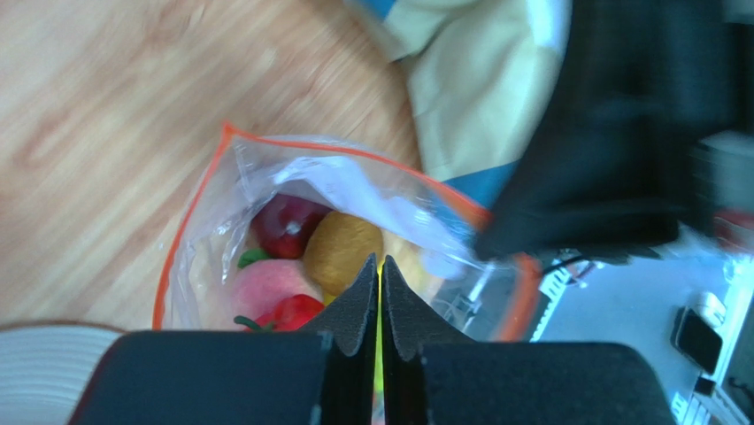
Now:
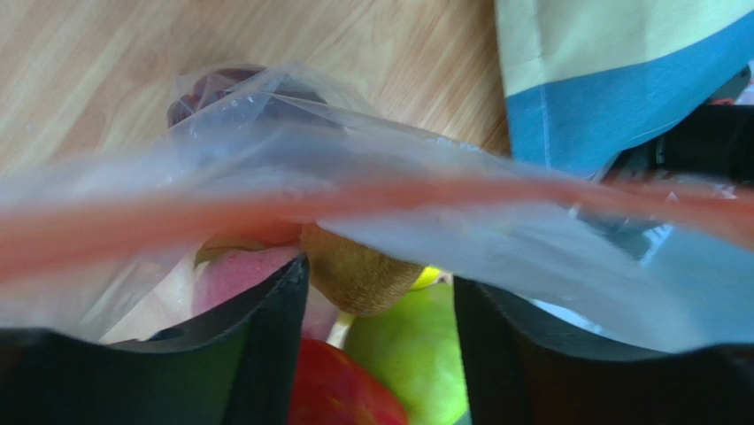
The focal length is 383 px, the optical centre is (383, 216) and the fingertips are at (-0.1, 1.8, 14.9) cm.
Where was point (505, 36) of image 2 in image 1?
[425, 153]
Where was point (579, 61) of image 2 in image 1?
[464, 167]
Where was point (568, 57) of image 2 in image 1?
[459, 164]
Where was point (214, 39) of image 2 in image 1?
[259, 157]
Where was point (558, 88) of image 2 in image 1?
[457, 182]
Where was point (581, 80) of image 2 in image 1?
[468, 176]
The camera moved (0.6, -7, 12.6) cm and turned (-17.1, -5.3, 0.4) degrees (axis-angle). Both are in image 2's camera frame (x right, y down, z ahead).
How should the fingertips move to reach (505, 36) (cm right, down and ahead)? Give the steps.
Same point in image 1: (425, 153)
Lens distortion: small
With the camera's turn undone = (425, 153) rotated by (17.1, 5.3, -0.4) degrees = (467, 23)
Shift in x = 467 − 505 = -38 px
Pixels from centre = 467 − 383 = 84 px
Depth = (focal length × move right − pixels from centre × move ahead) / shift = (383 × 0.6 − 84 × 12.6) / (-38) = (229.8 − 1058.4) / (-38) = -828.6 / (-38) = 21.8 cm
Right of the camera = (x − centre x) × depth / focal length = (505 − 383) × 21.8 / 383 = 6.9 cm
Down from the camera = (y − centre y) × depth / focal length = (36 − 216) × 21.8 / 383 = -10.2 cm
Offset = (right, down, depth) − fingertips = (6.9, -10.2, 21.8) − (-0.1, 1.8, 14.9) = (7.0, -12.0, 6.9) cm
Between the fingers? no
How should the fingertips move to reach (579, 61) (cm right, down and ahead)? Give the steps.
Same point in image 1: (464, 167)
Lens distortion: small
With the camera's turn undone = (464, 167) rotated by (17.1, 5.3, -0.4) degrees = (511, 38)
Shift in x = 511 − 579 = -68 px
Pixels from centre = 511 − 383 = 128 px
Depth = (focal length × move right − pixels from centre × move ahead) / shift = (383 × 0.6 − 128 × 12.6) / (-68) = (229.8 − 1612.8) / (-68) = -1383 / (-68) = 20.3 cm
Right of the camera = (x − centre x) × depth / focal length = (579 − 383) × 20.3 / 383 = 10.4 cm
Down from the camera = (y − centre y) × depth / focal length = (61 − 216) × 20.3 / 383 = -8.2 cm
Offset = (right, down, depth) − fingertips = (10.4, -8.2, 20.3) − (-0.1, 1.8, 14.9) = (10.5, -10.0, 5.4) cm
Between the fingers? no
